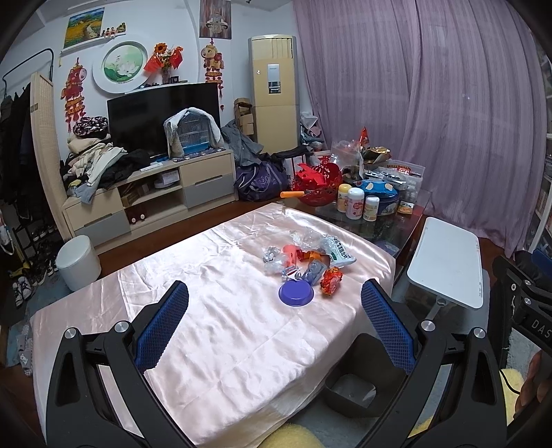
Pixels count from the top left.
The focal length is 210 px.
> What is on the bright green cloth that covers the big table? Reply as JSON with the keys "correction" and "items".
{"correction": "The cloth is pale pinkish white, not bright green", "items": "a round blue object and a cluster of small, colourful packages"}
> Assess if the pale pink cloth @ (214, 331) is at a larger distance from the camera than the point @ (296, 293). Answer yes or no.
no
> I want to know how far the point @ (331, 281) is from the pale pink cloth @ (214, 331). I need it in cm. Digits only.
25.5
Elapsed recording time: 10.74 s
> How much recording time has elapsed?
The elapsed recording time is 10.74 seconds.
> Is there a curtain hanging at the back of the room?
Yes, there is.
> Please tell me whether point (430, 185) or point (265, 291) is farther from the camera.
point (430, 185)
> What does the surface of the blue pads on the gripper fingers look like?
The blue pads have a fine, regular texture of tiny repeated marks.
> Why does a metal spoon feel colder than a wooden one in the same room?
Metal conducts heat away from your hand faster than wood does, so it feels colder even at the same temperature.
